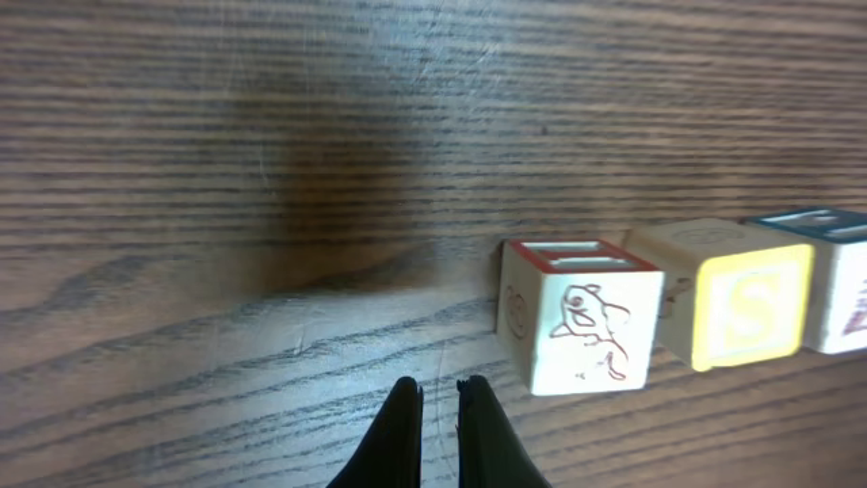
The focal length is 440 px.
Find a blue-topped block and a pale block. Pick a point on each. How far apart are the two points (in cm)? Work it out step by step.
Blue-topped block: pixel (829, 228), depth ≈ 11.7 cm
Pale block: pixel (579, 289), depth ≈ 9.7 cm
Gap in the image plane ≈ 7.6 cm
Depth gap = 11.7 - 9.7 = 2.0 cm
Distance = √(gap in the image plane² + depth gap²) = √(7.6² + 2.0²) = 7.9 cm
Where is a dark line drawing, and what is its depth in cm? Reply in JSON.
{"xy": [588, 320], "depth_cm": 9.9}
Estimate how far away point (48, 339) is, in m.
0.110
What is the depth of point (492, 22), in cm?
10.8
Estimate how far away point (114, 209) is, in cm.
10.5
